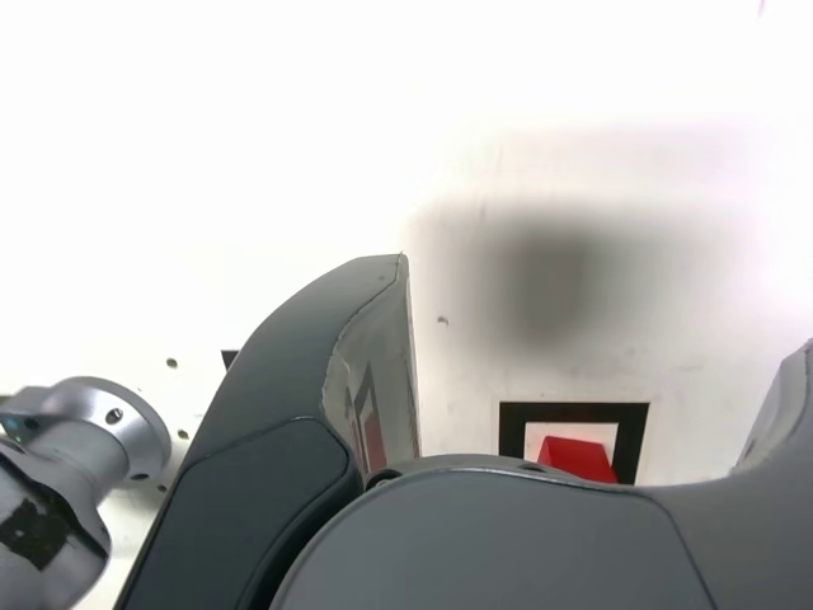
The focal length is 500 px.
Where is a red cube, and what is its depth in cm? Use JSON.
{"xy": [579, 456], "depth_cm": 33.4}
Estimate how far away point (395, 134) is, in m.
0.266
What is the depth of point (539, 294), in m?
0.298
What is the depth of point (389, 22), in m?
0.243
